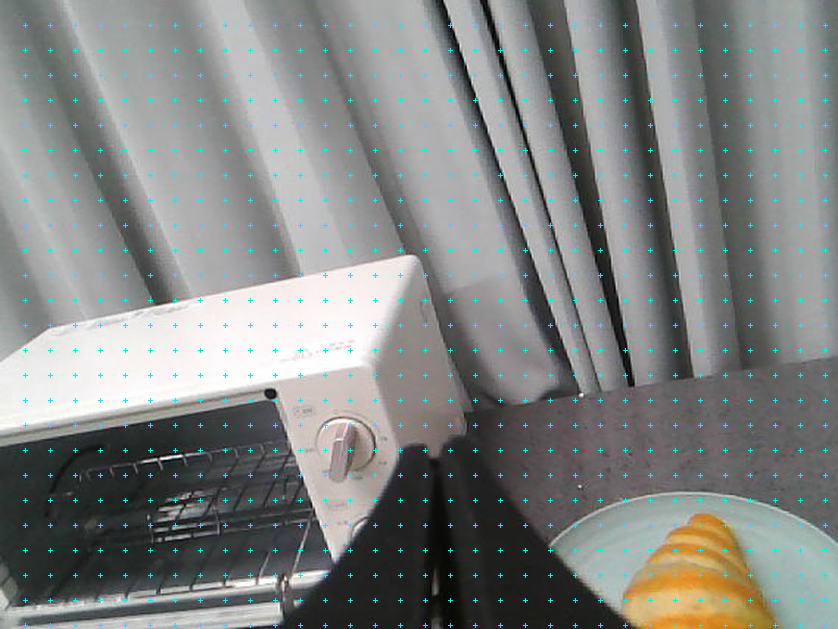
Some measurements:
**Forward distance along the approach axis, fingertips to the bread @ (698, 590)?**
~22.2cm.

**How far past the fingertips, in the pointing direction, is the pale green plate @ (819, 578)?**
~25.0cm.

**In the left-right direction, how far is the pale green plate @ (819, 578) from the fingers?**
23.1cm right.

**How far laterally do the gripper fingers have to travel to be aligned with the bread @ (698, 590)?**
14.6cm right.

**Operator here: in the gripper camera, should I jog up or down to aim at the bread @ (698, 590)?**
Down.

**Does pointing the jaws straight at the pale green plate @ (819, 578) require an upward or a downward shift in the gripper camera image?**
Down.

